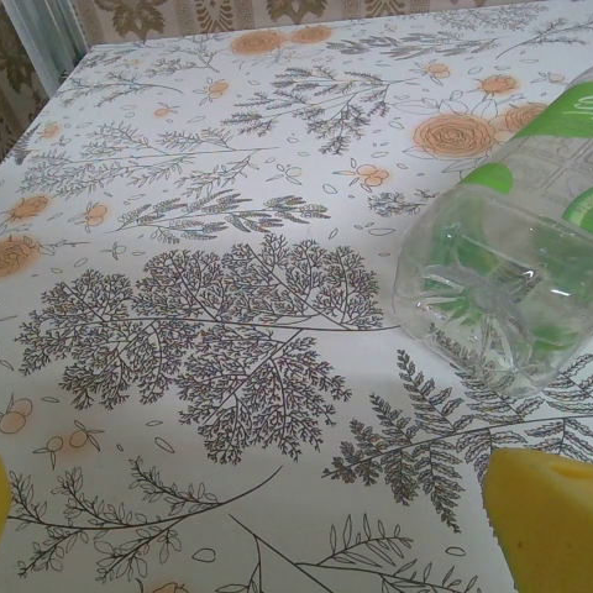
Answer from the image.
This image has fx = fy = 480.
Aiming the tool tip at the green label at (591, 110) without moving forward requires 4.4 in to the right and 2.3 in up.
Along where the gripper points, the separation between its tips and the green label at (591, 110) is 3.8 in.
